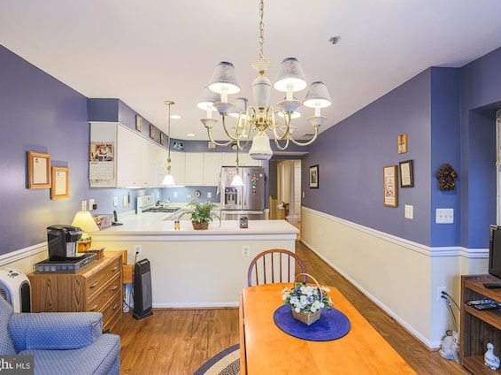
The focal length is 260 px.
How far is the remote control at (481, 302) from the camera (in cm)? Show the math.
Opposite edges: (466, 303), (493, 300)
Real size across the view ≈ 21.9 cm
Size in pixels = √((493 − 466)² + (303 − 300)²) = 27 px
Depth = focal length × real size / size in pixels = 260 × 21.9 / 27 = 210.9 cm
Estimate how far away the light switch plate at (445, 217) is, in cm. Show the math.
Opposite edges: (435, 216), (454, 216)
Real size across the view ≈ 16.7 cm
Size in pixels = 454 − 435 = 19 px
Depth = focal length × real size / size in pixels = 260 × 16.7 / 19 = 228.5 cm
